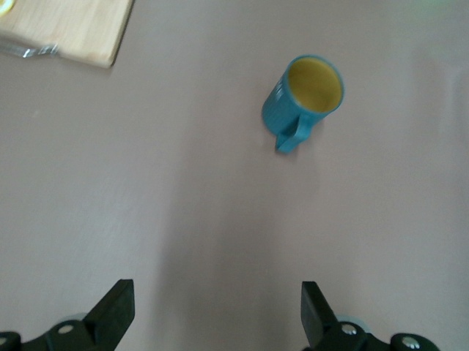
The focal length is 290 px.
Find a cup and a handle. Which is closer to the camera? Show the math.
Cup: pixel (308, 91), depth ≈ 38.6 cm
Handle: pixel (295, 134), depth ≈ 34.7 cm
Comparison: 34.7 < 38.6
Closer to the camera: handle
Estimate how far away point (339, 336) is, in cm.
10.0
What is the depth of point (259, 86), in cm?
43.2
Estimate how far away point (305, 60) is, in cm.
35.2
